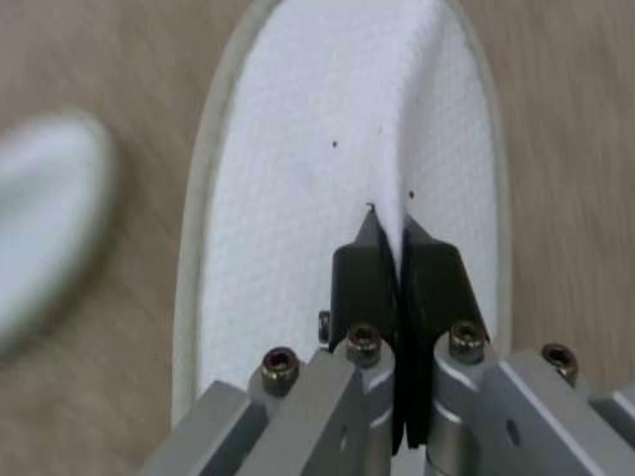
What's the depth of the surface at x=125, y=270 in this frame?
A) 42 cm
B) 72 cm
C) 24 cm
C) 24 cm
Find which of the surface at x=265, y=299 and the surface at x=521, y=211 lies farther from the camera.
A) the surface at x=265, y=299
B) the surface at x=521, y=211
B) the surface at x=521, y=211
How far is the surface at x=550, y=309 from me, looking through this camera?
A) 11 cm
B) 17 cm
B) 17 cm
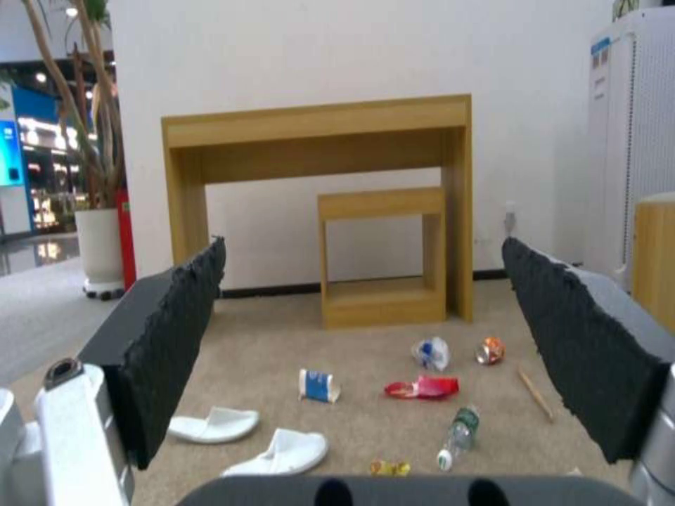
What's the depth of the surface at x=317, y=260 in this frame?
A) 218 cm
B) 339 cm
A) 218 cm
Find which of the surface at x=202, y=415 and the surface at x=616, y=114 lies farther from the camera.
A) the surface at x=616, y=114
B) the surface at x=202, y=415
A) the surface at x=616, y=114
How far is the surface at x=100, y=164 from me, looking through this camera?
A) 237 cm
B) 59 cm
C) 118 cm
D) 30 cm
A) 237 cm
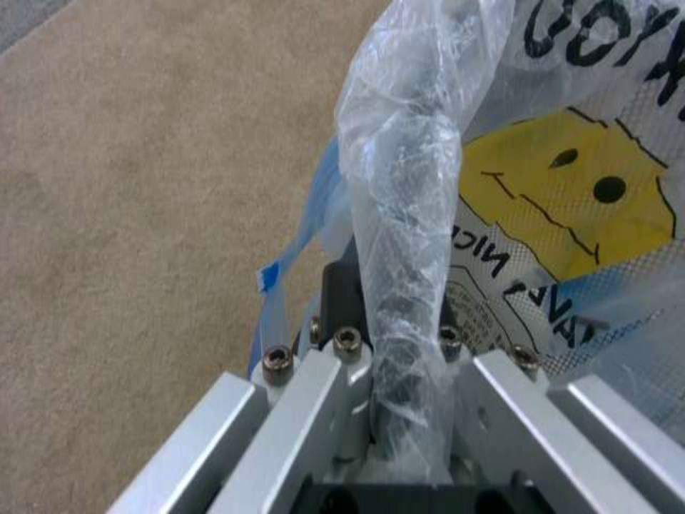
What's the depth of the surface at x=658, y=320 in this frame?
A) 11 cm
B) 59 cm
C) 19 cm
D) 34 cm
C) 19 cm
Find which of the surface at x=195, y=189 and the surface at x=553, y=129 lies farther from the camera.
A) the surface at x=195, y=189
B) the surface at x=553, y=129
A) the surface at x=195, y=189
How far is the surface at x=333, y=363 from me, looking through this camera?
A) 14 cm
B) 39 cm
C) 9 cm
D) 24 cm
C) 9 cm
